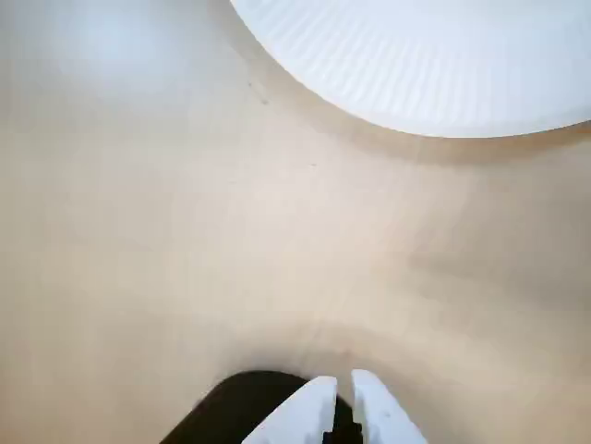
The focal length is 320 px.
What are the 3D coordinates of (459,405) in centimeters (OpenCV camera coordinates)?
(9.3, 8.0, 15.7)

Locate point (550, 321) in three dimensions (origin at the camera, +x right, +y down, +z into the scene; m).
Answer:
(0.114, 0.032, 0.129)

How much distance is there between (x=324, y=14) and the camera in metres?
0.105

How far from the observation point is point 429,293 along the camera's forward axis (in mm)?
139

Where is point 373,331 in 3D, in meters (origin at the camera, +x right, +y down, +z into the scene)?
(0.050, 0.043, 0.155)

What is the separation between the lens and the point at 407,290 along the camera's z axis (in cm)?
14.2

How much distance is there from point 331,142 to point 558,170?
7.9 centimetres

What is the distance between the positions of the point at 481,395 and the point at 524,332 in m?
0.039

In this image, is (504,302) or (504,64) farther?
(504,302)

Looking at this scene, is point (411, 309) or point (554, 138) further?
point (411, 309)

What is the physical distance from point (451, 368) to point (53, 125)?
0.728 feet

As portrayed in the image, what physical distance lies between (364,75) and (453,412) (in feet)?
0.529

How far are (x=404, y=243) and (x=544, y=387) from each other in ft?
0.299

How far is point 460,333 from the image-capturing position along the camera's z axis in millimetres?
142

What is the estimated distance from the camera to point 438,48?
101 millimetres

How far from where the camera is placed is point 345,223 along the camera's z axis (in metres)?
0.138

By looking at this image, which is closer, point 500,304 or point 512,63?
point 512,63

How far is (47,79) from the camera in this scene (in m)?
0.148

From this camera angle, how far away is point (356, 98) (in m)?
0.108

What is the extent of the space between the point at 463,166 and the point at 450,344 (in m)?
0.080

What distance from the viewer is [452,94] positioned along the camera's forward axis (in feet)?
0.340
